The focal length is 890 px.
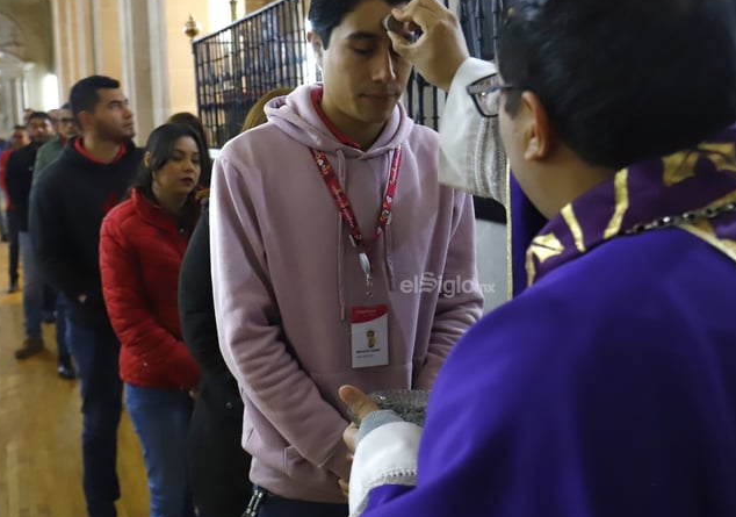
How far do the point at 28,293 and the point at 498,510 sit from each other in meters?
6.51

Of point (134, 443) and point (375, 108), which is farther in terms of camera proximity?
point (134, 443)

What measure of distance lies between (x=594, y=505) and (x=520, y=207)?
0.57 m

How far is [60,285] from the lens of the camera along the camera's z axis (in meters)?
3.63

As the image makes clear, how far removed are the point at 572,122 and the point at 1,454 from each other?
15.1 feet

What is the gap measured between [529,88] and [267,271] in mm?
842

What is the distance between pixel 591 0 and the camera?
82cm

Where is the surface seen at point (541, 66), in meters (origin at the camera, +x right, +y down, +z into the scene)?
(0.17, -0.19, 0.86)

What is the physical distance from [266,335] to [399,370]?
0.28 m

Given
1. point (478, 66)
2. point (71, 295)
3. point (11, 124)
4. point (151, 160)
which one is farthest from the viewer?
point (11, 124)

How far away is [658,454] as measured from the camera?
0.74 metres

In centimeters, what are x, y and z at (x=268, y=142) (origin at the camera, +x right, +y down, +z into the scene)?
(-18, -21, 163)

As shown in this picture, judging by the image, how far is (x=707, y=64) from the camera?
0.81 metres

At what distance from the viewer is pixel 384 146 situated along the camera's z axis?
170cm

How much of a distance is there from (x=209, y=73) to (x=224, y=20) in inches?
75.0

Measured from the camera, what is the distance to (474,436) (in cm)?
78

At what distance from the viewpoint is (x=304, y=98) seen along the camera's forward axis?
1692 mm

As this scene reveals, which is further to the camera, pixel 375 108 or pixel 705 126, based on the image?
pixel 375 108

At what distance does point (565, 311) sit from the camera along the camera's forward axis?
0.76 meters

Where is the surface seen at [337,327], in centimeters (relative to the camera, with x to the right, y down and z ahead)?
(-6, 13, 165)

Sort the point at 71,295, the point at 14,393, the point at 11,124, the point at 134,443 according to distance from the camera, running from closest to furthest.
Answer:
1. the point at 71,295
2. the point at 134,443
3. the point at 14,393
4. the point at 11,124

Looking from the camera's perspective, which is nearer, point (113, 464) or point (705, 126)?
point (705, 126)

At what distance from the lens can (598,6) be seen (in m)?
0.82
